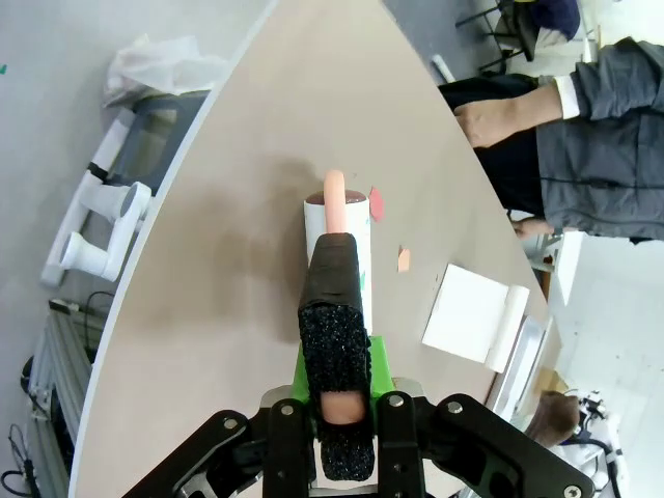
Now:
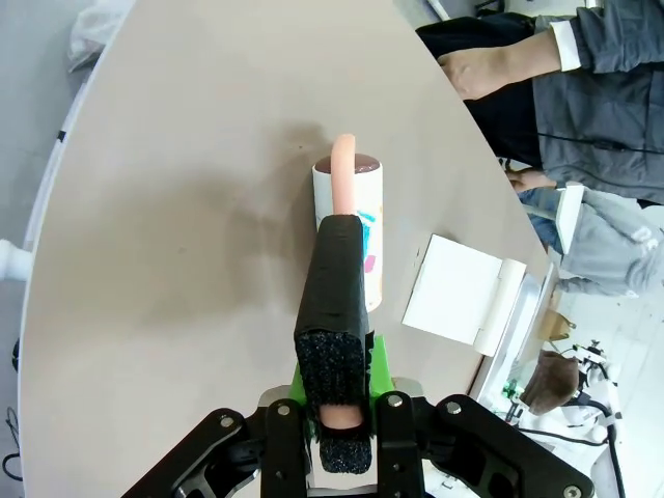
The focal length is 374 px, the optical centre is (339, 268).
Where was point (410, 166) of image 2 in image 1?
[431, 198]
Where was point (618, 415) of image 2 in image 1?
[619, 452]
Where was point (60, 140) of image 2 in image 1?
[90, 171]
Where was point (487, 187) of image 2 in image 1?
[494, 225]
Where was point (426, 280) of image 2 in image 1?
[443, 303]
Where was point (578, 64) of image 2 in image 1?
[577, 112]
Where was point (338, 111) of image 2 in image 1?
[378, 145]
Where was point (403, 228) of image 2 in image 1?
[424, 253]
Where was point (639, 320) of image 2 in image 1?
[641, 367]
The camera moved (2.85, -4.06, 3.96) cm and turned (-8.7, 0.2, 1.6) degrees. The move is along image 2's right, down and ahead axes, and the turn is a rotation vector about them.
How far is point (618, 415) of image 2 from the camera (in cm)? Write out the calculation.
Same point in image 1: (619, 452)
Lens distortion: too large to triangulate
Depth by eye: about 85.0 cm
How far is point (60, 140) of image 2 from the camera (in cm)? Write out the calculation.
Same point in image 1: (90, 171)
Lens distortion: too large to triangulate
Depth by eye: about 64.8 cm
